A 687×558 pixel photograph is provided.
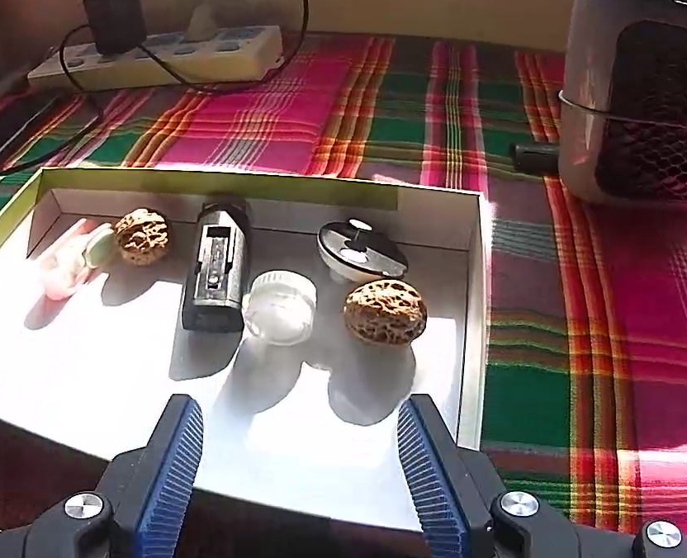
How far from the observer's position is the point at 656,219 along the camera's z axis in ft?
0.863

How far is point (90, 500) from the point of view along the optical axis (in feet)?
0.242

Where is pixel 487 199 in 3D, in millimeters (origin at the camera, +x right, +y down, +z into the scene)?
(81, -44, 275)

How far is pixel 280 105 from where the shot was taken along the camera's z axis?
0.362 m

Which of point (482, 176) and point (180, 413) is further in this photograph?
point (482, 176)

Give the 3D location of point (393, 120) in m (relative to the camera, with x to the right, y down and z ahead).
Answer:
(0.036, -0.110, 0.340)

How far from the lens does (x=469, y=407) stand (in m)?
0.163

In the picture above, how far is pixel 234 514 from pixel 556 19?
1.585 feet

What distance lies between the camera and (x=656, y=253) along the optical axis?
0.798 ft

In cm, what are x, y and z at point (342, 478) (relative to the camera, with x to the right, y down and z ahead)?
(0.0, 7.0, 16.9)

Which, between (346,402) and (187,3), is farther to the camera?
(187,3)

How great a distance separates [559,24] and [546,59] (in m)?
0.043

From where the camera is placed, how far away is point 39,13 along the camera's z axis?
0.483 meters

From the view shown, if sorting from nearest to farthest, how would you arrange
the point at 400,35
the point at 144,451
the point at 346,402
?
the point at 144,451
the point at 346,402
the point at 400,35

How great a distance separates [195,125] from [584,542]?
35.0cm

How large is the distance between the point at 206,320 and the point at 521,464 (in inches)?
5.39

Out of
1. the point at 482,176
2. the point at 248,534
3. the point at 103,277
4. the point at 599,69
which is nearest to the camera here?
the point at 248,534

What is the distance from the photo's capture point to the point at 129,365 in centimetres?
20.2

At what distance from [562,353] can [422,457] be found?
12.7cm

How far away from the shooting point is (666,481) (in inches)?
6.18

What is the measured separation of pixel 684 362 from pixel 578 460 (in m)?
0.079

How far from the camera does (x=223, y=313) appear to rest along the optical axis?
0.201 m

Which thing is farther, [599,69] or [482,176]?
[482,176]
